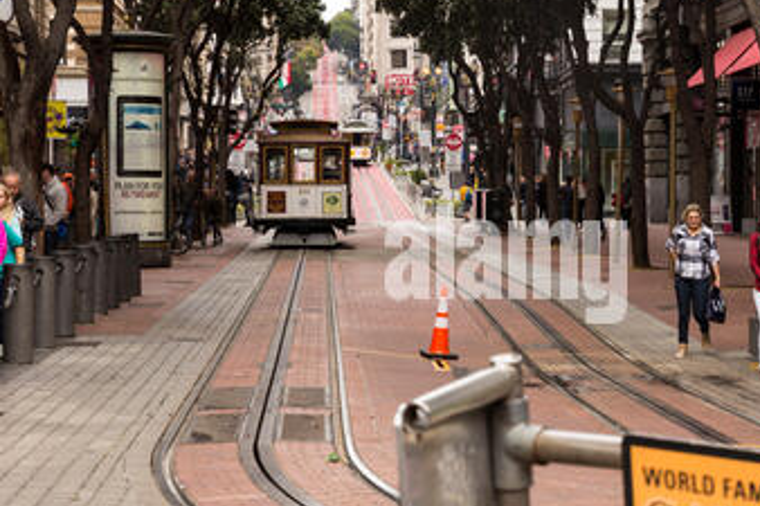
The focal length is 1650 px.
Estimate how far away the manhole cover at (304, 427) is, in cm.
1265.6
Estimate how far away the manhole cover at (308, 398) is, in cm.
1450.0
